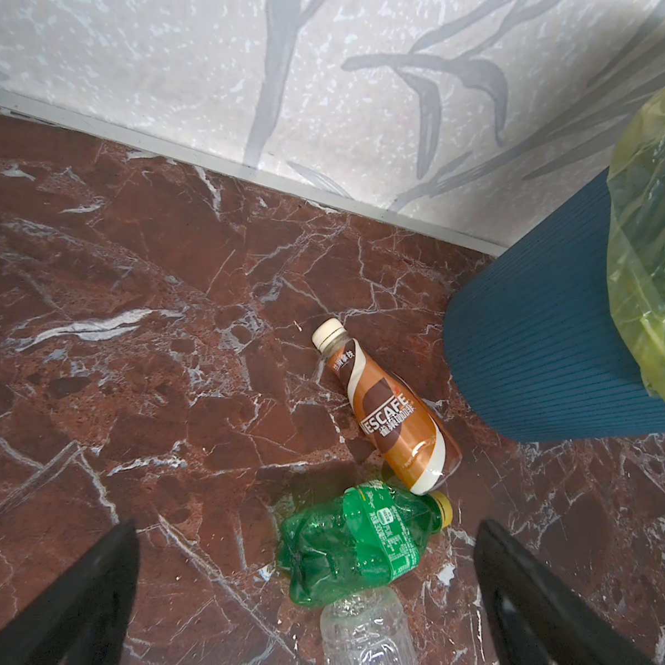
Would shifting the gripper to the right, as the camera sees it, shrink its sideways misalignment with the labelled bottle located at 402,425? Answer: Yes
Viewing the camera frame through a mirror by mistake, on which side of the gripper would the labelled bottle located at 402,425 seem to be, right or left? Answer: Left
